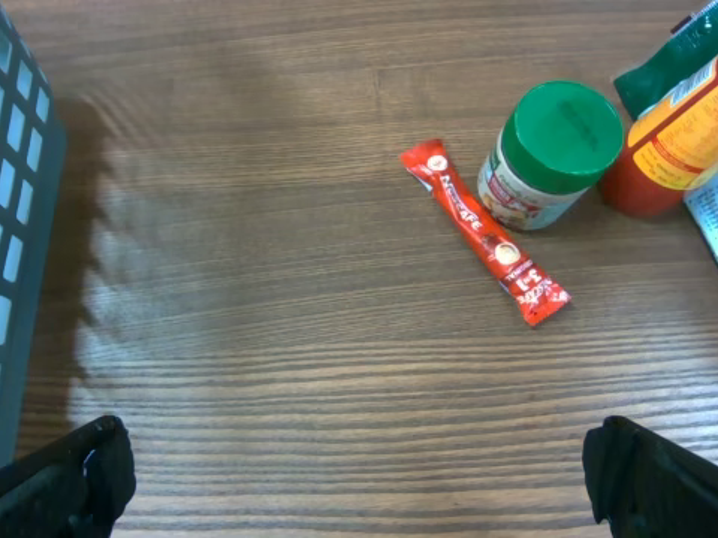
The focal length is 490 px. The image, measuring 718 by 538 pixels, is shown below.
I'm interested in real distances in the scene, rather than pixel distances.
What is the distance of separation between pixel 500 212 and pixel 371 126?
12.1 cm

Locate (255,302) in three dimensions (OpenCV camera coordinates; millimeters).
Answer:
(-70, 23, 330)

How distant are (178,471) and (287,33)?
342 millimetres

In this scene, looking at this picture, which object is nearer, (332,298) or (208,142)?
(332,298)

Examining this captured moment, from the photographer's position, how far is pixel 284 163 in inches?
14.37

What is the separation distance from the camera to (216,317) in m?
0.33

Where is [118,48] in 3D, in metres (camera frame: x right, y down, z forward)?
(-0.196, -0.180, 0.397)

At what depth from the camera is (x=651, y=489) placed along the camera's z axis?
7.8 cm

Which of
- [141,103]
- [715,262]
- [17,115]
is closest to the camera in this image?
[17,115]

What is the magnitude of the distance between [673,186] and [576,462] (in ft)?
0.61

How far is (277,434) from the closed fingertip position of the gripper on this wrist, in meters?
0.23

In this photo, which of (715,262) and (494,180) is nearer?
(494,180)

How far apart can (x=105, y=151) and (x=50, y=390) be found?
0.576 ft

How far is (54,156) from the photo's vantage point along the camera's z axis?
338mm

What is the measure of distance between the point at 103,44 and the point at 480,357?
386 millimetres

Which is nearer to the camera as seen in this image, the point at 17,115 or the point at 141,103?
the point at 17,115

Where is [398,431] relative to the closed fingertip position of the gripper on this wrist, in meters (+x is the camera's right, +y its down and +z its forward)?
(0.025, 0.069, 0.211)

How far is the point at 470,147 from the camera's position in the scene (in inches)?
14.66

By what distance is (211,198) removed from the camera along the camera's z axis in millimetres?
355

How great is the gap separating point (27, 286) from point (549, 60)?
0.42 metres

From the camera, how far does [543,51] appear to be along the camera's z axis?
0.40 metres

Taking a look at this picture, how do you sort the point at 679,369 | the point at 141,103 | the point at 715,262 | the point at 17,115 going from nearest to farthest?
the point at 17,115 < the point at 679,369 < the point at 715,262 < the point at 141,103

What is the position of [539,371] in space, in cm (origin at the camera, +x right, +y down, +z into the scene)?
(11.9, 6.8, 31.9)

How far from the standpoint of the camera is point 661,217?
1.166 ft

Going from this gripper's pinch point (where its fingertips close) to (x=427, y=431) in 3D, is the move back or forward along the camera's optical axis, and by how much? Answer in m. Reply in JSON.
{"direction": "forward", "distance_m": 0.211}

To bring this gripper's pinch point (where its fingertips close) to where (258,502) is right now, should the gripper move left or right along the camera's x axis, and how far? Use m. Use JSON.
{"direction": "left", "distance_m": 0.061}

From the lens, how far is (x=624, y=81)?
38.0cm
